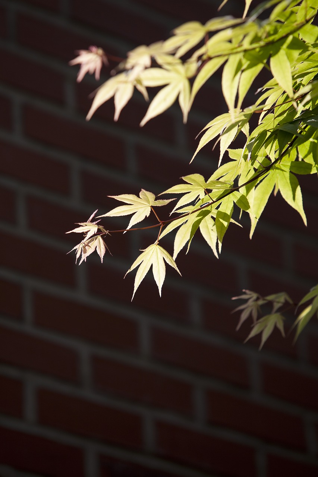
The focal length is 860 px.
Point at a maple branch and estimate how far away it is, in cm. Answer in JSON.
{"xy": [212, 200], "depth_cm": 82.7}
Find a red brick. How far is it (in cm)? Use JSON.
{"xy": [85, 322], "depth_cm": 152.1}
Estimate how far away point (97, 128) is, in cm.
163.9
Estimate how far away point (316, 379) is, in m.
1.73
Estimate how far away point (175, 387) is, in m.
1.57
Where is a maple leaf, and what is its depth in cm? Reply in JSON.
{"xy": [135, 206], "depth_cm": 85.8}
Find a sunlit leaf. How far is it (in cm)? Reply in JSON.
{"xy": [154, 261], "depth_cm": 86.0}
